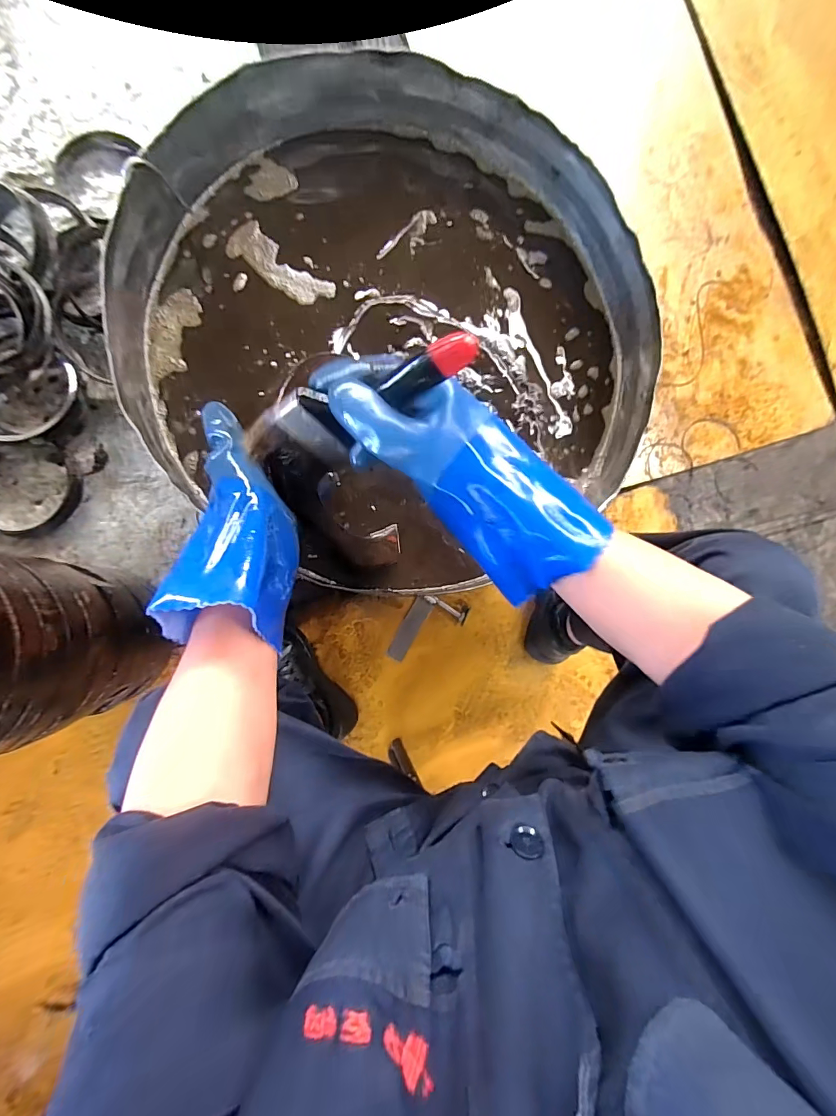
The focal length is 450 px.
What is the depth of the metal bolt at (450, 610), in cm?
83.3
